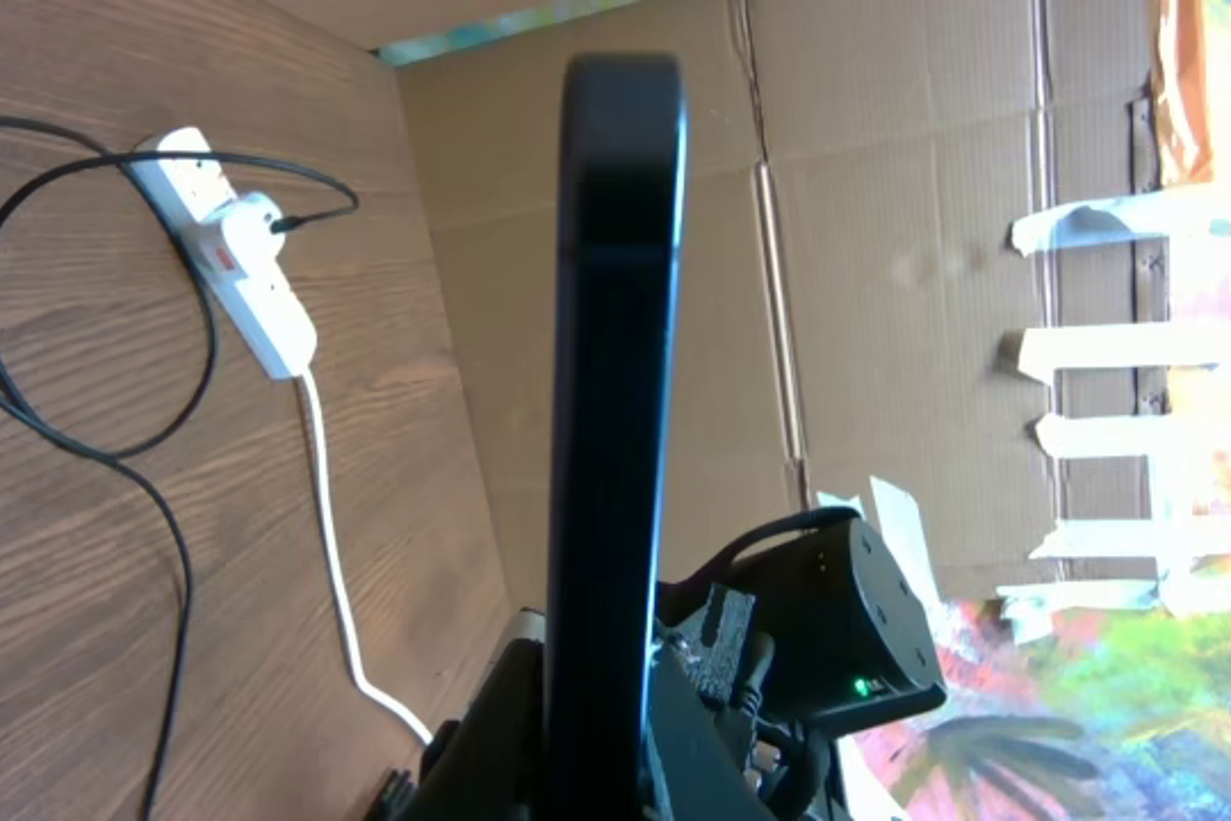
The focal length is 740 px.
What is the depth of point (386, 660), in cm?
75.0
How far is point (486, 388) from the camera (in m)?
1.05
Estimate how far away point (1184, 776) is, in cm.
97.9
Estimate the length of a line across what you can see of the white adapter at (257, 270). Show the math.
Real span ≈ 18.2 cm
Edge pixels: (186, 161), (312, 354)
Span in the image = √((312 − 186)² + (354 − 161)²) = 230 px
